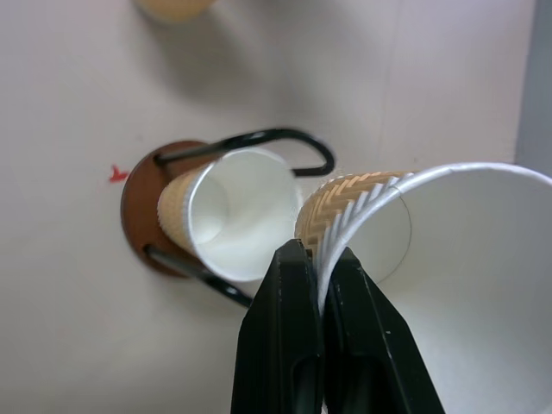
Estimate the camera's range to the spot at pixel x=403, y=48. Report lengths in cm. 46.3 centimeters
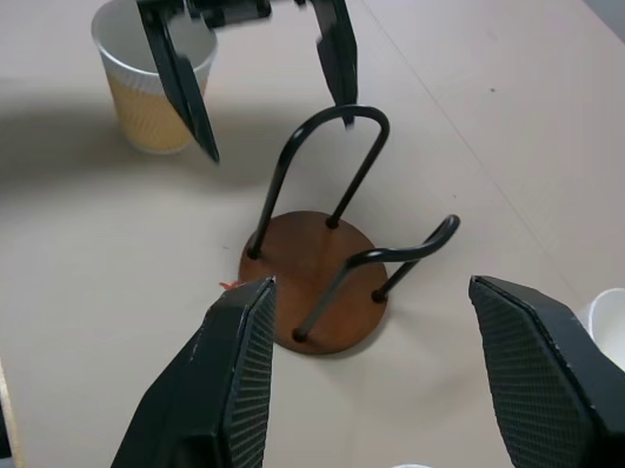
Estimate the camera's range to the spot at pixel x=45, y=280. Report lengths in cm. 29.2 centimeters
